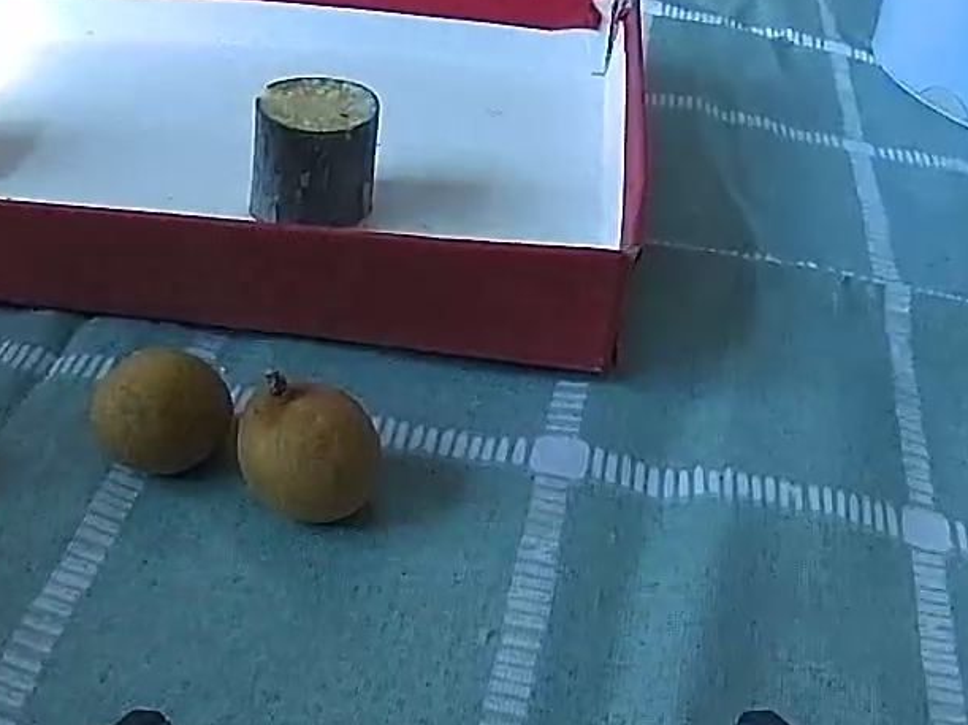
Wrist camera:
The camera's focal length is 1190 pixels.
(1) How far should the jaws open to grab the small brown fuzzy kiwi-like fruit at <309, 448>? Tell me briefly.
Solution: roughly 3.0cm
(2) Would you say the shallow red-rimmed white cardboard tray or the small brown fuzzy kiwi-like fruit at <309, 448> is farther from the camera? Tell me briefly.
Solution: The shallow red-rimmed white cardboard tray is farther.
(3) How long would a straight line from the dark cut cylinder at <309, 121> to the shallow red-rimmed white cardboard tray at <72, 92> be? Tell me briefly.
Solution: It comes to 12.6cm.
